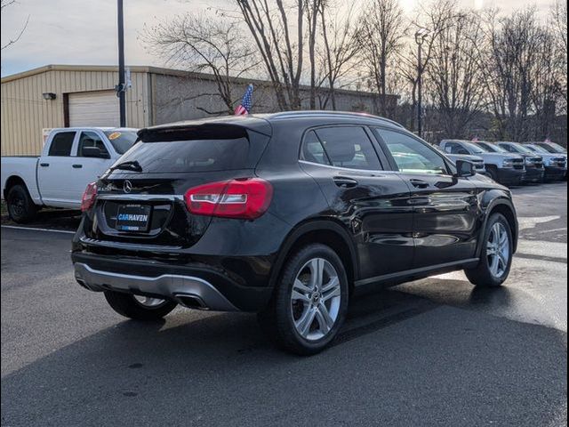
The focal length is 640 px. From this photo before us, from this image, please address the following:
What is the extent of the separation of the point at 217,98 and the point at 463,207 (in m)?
22.7

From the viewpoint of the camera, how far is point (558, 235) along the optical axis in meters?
10.7

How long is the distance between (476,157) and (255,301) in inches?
771

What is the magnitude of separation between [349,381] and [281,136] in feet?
5.79

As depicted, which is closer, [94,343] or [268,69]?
[94,343]

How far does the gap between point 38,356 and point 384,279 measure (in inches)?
104

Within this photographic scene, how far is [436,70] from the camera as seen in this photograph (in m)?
34.8

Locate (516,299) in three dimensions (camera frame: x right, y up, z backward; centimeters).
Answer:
(221, -82, -614)

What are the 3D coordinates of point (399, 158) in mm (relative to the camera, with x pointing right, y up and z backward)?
(996, 473, -5570)

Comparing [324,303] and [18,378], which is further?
[324,303]

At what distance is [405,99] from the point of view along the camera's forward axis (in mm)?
32031

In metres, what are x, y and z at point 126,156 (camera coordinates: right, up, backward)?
(-1.23, 0.45, -5.00)

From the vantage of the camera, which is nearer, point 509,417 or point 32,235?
point 509,417

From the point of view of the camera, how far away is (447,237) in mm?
5836

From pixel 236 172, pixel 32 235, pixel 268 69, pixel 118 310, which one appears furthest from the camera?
pixel 268 69

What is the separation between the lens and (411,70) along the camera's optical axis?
101 feet

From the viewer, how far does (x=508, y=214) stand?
6.87 metres

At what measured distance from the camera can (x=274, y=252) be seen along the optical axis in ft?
13.7

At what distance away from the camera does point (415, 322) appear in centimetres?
532

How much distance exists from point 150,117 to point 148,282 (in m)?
22.4

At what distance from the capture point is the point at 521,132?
40906 millimetres

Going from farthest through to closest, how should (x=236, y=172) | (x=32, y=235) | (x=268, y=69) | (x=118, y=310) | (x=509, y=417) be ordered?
(x=268, y=69) > (x=32, y=235) > (x=118, y=310) > (x=236, y=172) > (x=509, y=417)

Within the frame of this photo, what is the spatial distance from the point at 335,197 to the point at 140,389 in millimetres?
1893
